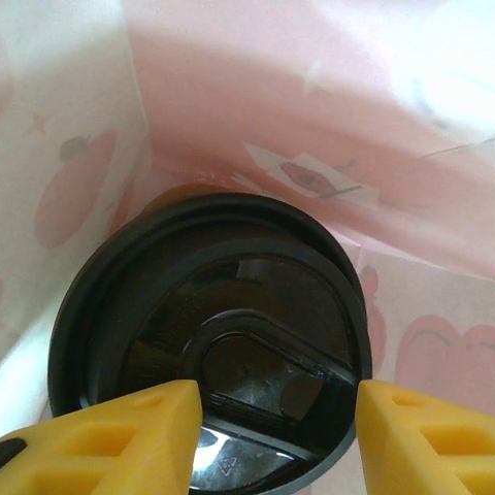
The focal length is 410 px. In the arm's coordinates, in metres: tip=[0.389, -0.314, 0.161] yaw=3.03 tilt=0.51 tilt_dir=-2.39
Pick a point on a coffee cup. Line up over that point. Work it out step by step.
Coffee cup: pixel (209, 330)
Spot straight below the gripper: (257, 375)
Error right in the image ≈ -0.013 m
Error up in the image ≈ 0.015 m
Image right, in the arm's axes = (cos(yaw), sin(yaw)) = (cos(3.03), sin(3.03)) = (-0.994, 0.111)
Image up, in the arm's axes = (-sin(yaw), cos(yaw)) = (-0.111, -0.994)
Move = error right * image right + error up * image up = -0.013 * (-0.994, 0.111) + 0.015 * (-0.111, -0.994) = (0.011, -0.016) m
Target = tip + move = (0.389, -0.314) + (0.011, -0.016) = (0.400, -0.330) m
Length of the move = sqrt(0.011^2 + (-0.016)^2) = 0.019 m
Lined up before moving (within 0.02 m)? 0.019 < 0.02, so yes
